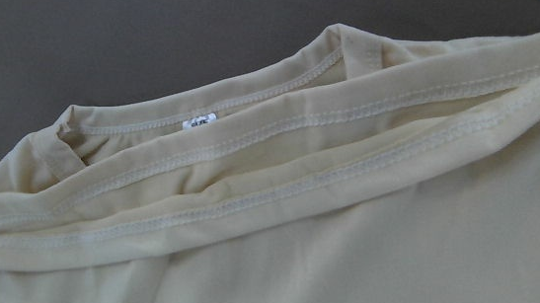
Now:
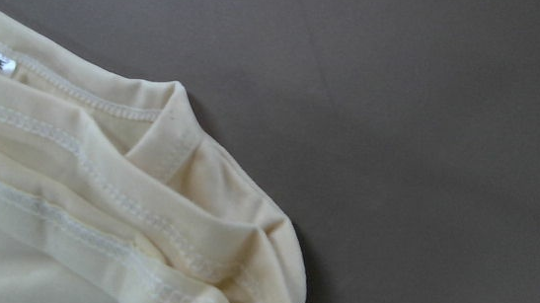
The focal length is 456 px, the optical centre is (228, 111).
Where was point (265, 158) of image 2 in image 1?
out of view
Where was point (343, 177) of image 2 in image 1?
out of view
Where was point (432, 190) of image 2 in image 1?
out of view
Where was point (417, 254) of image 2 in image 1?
out of view
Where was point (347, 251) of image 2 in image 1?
out of view
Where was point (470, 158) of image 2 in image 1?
out of view
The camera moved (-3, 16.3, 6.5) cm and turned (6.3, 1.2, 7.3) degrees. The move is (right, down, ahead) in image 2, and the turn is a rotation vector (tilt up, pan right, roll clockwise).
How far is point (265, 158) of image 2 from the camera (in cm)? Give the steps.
Same point in image 1: out of view, so can't triangulate
Estimated depth ≈ 17.4 cm
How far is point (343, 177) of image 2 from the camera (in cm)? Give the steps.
Same point in image 1: out of view, so can't triangulate
Estimated depth ≈ 16.8 cm
